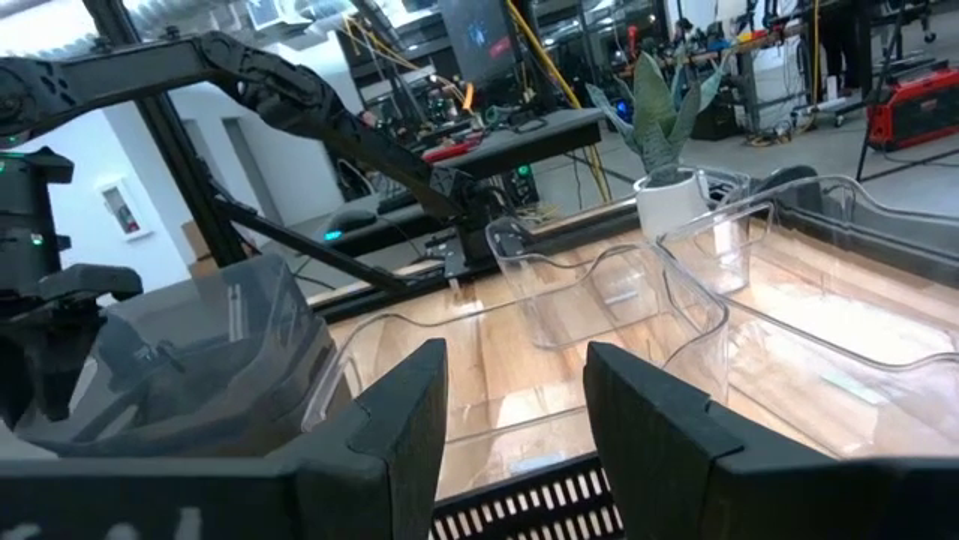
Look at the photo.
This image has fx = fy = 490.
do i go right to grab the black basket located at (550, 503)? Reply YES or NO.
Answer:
YES
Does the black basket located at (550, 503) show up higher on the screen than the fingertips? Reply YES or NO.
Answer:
NO
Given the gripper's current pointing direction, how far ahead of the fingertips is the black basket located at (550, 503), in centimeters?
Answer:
10.6cm
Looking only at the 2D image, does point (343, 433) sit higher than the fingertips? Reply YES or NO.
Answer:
NO
